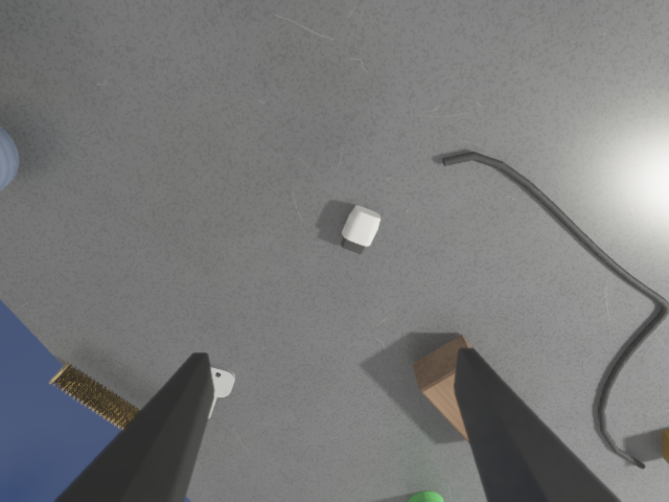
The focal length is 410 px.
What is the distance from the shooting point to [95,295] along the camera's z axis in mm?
246

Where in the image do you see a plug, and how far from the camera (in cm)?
[360, 229], 21.9 cm

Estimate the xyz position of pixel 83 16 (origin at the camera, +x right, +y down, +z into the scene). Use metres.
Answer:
(-0.114, -0.106, 0.187)

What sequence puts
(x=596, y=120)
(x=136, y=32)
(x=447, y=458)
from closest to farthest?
(x=136, y=32)
(x=596, y=120)
(x=447, y=458)

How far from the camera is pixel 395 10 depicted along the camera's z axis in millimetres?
188

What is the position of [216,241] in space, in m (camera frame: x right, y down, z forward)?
(-0.066, -0.006, 0.233)

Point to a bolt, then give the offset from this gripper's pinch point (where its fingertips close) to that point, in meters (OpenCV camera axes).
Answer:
(94, 395), offset (-0.148, 0.059, 0.148)

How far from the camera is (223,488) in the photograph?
31.8 centimetres

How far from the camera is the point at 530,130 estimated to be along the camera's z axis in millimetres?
211

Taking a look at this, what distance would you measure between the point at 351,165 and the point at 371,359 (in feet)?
0.419

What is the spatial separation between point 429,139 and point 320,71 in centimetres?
6.4

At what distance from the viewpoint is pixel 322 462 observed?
0.308m

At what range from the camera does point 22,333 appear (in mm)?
1266

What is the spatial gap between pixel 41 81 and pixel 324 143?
0.138 metres

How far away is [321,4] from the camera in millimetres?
187

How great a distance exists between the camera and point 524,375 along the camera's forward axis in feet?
0.912

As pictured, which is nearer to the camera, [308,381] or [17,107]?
[17,107]

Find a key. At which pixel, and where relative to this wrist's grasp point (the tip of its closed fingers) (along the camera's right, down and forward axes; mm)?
(222, 382), offset (-73, 55, 163)

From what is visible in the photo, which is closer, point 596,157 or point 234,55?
point 234,55

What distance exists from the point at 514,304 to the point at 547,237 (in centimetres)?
4.6
